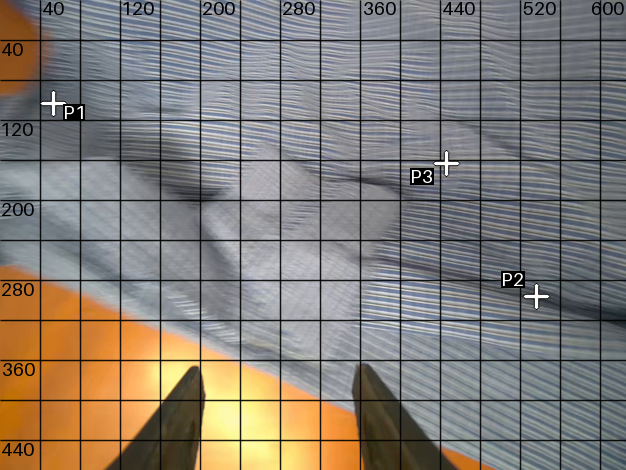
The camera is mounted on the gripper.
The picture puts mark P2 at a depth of 0.244 metres.
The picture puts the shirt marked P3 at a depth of 0.254 metres.
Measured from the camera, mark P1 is 0.248 metres away.
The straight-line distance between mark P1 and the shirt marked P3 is 0.403 metres.
